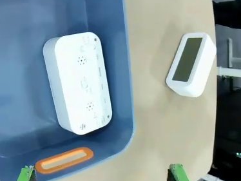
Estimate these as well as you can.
Judging by eye, pixel <110, 125> is 360mm from the camera.
The clock at <80, 83> lies at roughly 310mm from the camera.
The photo places the basket at <109, 29> at a depth of 325mm.
